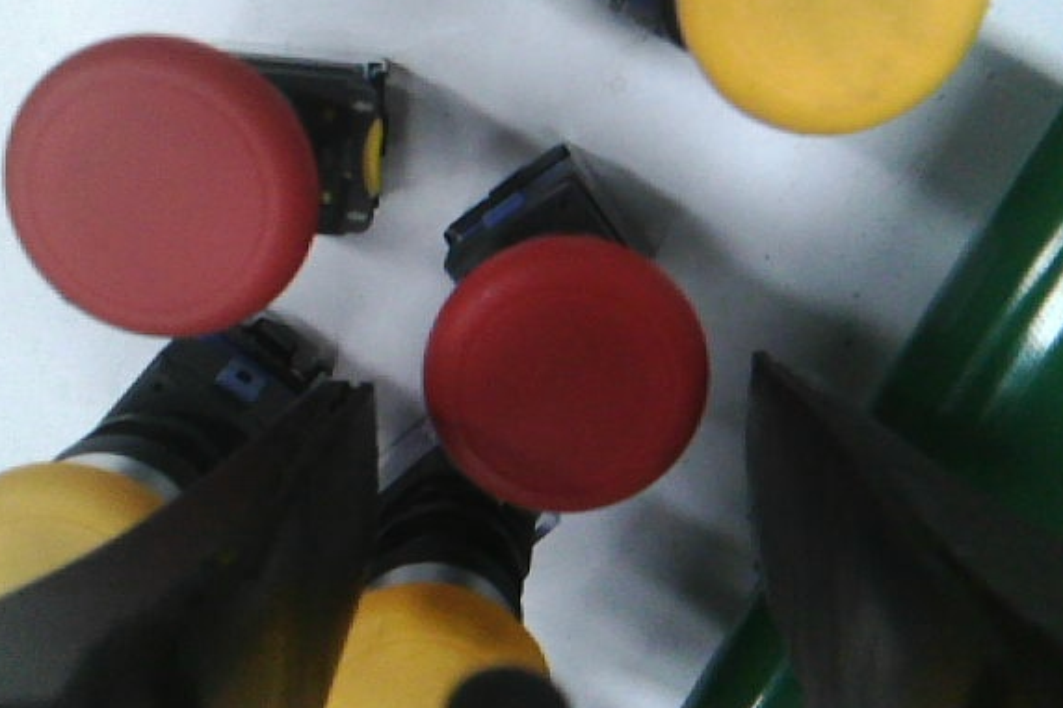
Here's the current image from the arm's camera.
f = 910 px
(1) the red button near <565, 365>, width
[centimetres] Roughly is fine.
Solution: ~4 cm
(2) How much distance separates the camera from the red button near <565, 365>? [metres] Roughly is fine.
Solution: ~0.12 m
